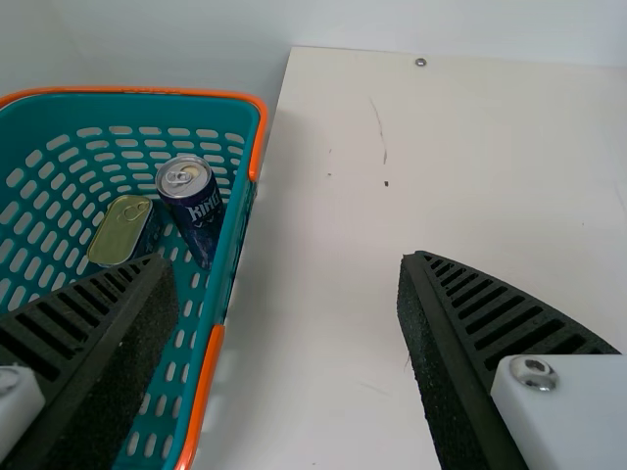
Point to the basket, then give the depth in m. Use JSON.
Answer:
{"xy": [258, 128], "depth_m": 0.342}

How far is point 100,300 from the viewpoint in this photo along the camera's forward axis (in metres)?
0.09

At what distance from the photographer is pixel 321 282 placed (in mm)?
328

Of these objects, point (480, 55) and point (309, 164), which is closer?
point (309, 164)

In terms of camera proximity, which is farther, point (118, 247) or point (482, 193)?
point (118, 247)

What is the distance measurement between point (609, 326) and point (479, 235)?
122 mm

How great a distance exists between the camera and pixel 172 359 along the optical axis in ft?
1.42

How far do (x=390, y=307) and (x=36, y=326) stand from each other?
0.878ft

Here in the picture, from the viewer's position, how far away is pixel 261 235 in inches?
13.92

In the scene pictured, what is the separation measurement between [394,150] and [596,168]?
210mm

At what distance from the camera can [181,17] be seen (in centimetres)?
49.4

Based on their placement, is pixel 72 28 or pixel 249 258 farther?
pixel 72 28

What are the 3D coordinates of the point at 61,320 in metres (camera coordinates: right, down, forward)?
(-0.057, 0.021, 0.086)

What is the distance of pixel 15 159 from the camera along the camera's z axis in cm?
37.7

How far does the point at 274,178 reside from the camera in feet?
1.28

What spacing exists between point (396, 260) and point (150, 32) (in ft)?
1.49

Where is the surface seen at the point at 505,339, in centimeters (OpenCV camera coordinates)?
(4.0, 2.3, 8.0)

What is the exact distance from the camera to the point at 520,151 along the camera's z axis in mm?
408
